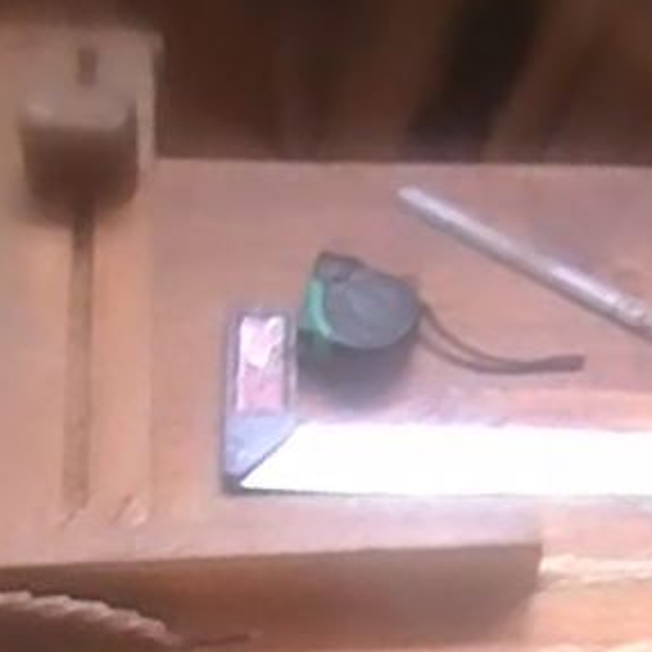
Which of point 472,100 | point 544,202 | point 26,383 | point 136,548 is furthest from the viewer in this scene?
point 472,100

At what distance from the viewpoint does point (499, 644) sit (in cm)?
75.3

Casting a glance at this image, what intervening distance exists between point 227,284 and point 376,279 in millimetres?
93

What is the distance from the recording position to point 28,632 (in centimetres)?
71.2

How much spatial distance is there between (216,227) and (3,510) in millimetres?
237

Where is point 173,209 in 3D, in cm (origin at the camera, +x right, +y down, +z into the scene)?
(-9.5, -7.2, 90.8)

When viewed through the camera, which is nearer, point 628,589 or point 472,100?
point 628,589

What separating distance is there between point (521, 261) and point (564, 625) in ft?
0.81

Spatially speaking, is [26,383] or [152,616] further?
[26,383]

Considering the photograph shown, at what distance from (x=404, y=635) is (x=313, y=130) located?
971mm

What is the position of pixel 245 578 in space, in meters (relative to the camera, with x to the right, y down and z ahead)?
(-0.042, 0.131, 0.734)

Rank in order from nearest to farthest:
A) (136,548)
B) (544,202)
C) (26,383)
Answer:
(136,548), (26,383), (544,202)

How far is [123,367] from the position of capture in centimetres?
84.3

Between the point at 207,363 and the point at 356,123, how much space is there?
82.7 centimetres

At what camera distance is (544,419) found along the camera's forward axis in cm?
84.3

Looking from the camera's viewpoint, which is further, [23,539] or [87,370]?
[87,370]

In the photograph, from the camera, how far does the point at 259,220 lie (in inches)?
35.85

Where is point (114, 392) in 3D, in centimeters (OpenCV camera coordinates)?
(-12.2, 3.9, 83.1)

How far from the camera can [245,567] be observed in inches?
28.79

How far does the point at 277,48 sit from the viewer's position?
5.511ft

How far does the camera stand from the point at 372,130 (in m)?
1.62

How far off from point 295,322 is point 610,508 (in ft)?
0.71

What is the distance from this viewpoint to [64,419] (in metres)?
0.81
